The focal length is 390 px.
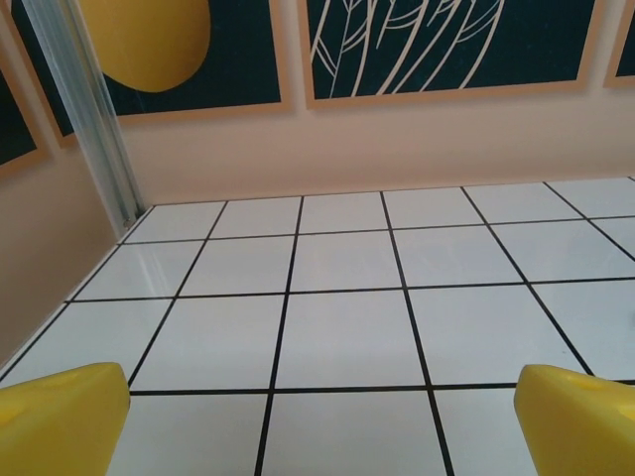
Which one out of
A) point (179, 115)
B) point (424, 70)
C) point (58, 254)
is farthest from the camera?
point (179, 115)

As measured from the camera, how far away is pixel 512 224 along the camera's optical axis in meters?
0.402

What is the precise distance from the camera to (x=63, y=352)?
0.299 meters

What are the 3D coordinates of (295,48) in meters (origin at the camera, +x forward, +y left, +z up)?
(0.456, 0.024, 0.224)

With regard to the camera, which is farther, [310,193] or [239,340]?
[310,193]

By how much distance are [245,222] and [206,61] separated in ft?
0.656

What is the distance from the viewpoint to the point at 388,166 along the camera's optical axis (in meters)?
0.520

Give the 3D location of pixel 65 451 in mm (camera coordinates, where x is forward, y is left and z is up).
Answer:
(74, 48, -40)

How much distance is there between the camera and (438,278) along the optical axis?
33.7 cm

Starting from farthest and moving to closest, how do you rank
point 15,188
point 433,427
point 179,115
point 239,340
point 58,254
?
1. point 179,115
2. point 58,254
3. point 15,188
4. point 239,340
5. point 433,427

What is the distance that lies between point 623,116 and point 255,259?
473mm

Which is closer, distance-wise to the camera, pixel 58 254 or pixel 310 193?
pixel 58 254

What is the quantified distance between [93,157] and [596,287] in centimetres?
56.0

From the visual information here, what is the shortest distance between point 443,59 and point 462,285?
0.279 m

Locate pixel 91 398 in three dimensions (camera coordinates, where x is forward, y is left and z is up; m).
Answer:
(0.082, 0.047, -0.034)

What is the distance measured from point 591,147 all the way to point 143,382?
56.2 centimetres

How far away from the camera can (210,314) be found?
323 mm

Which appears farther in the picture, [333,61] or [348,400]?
[333,61]

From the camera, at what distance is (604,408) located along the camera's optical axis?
6.9cm

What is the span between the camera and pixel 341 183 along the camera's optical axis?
21.10 inches

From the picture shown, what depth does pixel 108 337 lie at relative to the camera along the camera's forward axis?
0.309 m

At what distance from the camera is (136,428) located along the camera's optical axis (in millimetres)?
236

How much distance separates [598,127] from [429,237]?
0.284 metres
